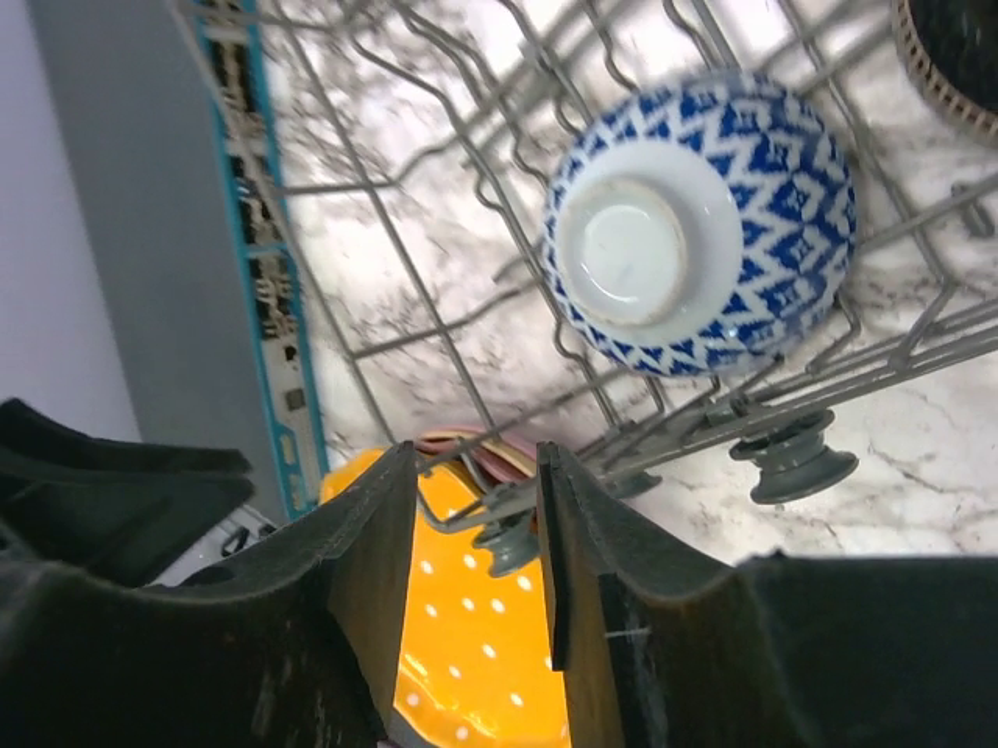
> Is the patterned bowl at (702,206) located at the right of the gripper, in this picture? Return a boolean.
true
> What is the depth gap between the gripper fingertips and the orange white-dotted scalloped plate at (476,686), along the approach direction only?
~8 mm
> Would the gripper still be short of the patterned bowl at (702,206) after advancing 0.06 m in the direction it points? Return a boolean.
true
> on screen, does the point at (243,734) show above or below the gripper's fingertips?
below
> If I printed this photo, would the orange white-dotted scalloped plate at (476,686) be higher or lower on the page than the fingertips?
lower
